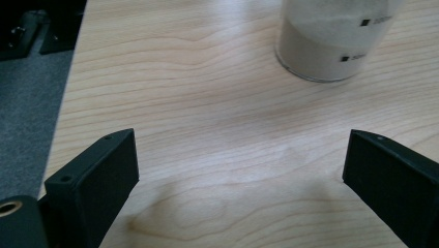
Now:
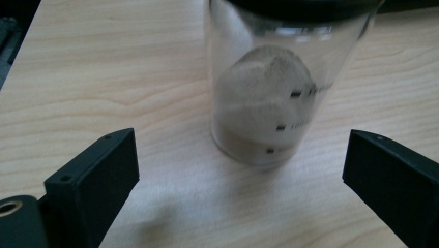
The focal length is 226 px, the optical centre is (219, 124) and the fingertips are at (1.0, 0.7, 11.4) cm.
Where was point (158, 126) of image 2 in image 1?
[226, 56]
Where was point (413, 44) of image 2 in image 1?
out of view
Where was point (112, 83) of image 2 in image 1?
[176, 24]
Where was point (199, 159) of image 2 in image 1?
[268, 80]
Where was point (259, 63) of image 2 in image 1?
out of view
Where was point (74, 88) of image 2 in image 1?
[142, 30]
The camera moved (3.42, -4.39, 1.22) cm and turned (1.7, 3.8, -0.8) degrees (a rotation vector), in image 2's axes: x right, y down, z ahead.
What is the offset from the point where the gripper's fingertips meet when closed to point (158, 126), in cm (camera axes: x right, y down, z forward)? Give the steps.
Same point in image 1: (226, 56)
Lens distortion: small
With the camera's turn undone = (226, 56) rotated by (-1.7, -3.8, 0.8) degrees = (212, 63)
Disparity in y = 63 - 126 = -63 px
Pixels from centre = 63 - 124 = -61 px
Depth = (focal length * move down - pixels from centre * move ahead) / disparity = (226 * (-4.39) - (-61) * 1.22) / (-63) = (-992.14 - (-74.42)) / (-63) = -917.72 / (-63) = 14.6 cm
Right of the camera = (x - centre x) * depth / focal length = (158 - 219) * 14.6 / 226 = -3.9 cm
Down from the camera = (y - centre y) * depth / focal length = (126 - 124) * 14.6 / 226 = 0.1 cm
From the fingertips = (right, down, depth) - fingertips = (-3.9, 0.1, 14.6) - (1.0, 0.7, 11.4) = (-4.9, -0.6, 3.2) cm
Between the fingers? no
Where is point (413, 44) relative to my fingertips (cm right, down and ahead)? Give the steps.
Same point in image 1: out of view, so can't triangulate
Depth by eye: about 18.8 cm
Right of the camera: about 16.3 cm
Down from the camera: about -6.7 cm
From the fingertips = (right, down, depth) - fingertips = (16.3, -6.7, 18.8) - (1.0, 0.7, 11.4) = (15.3, -7.4, 7.4) cm
Between the fingers? no
